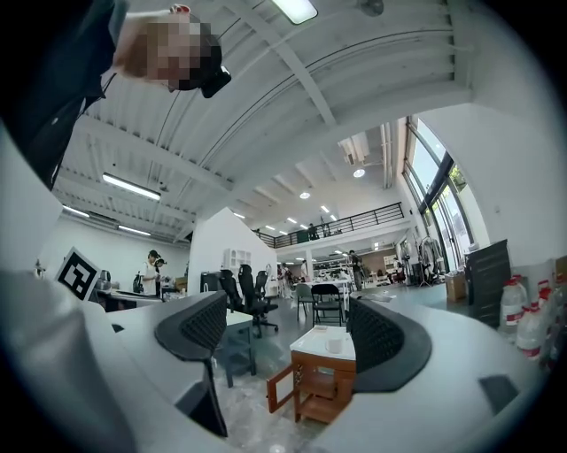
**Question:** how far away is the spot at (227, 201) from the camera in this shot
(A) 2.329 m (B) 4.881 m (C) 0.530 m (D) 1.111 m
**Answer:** A

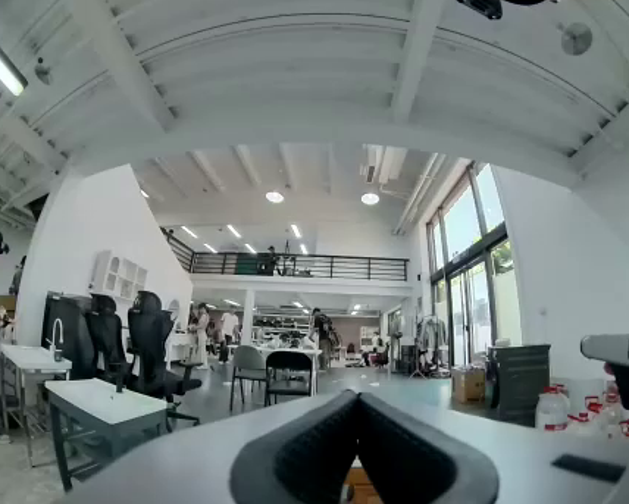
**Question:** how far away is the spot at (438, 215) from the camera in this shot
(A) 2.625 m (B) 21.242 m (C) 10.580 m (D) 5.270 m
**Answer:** D

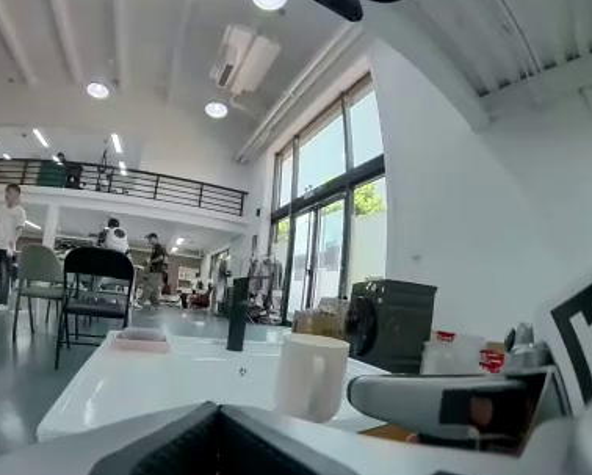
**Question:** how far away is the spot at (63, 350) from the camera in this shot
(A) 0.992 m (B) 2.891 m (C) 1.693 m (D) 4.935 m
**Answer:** A

